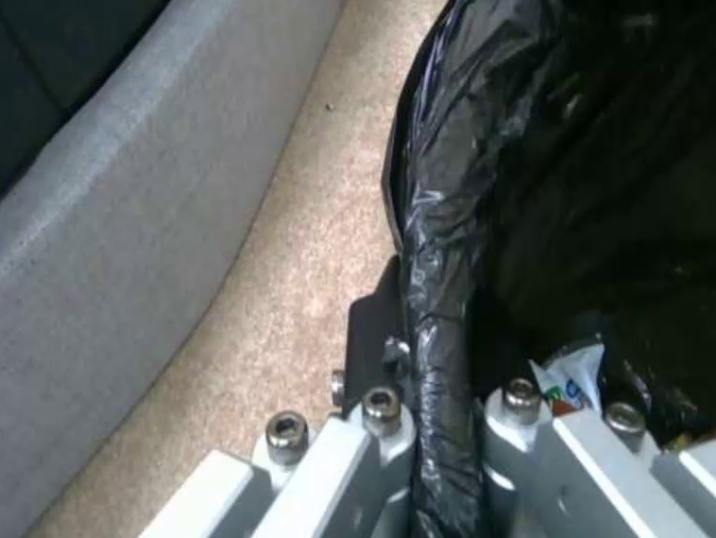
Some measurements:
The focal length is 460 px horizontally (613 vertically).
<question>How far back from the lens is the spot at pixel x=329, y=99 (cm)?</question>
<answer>Roughly 60.8 cm from the viewpoint.</answer>
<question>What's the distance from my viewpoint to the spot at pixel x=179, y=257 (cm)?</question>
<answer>Roughly 41.7 cm.</answer>
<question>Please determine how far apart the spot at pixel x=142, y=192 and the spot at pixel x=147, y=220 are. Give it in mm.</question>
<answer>Roughly 20 mm.</answer>
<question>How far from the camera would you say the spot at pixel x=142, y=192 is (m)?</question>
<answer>About 0.360 m from the camera.</answer>
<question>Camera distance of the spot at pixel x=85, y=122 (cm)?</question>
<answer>I'd say 33.3 cm.</answer>
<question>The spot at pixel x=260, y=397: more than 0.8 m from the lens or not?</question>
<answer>nope</answer>
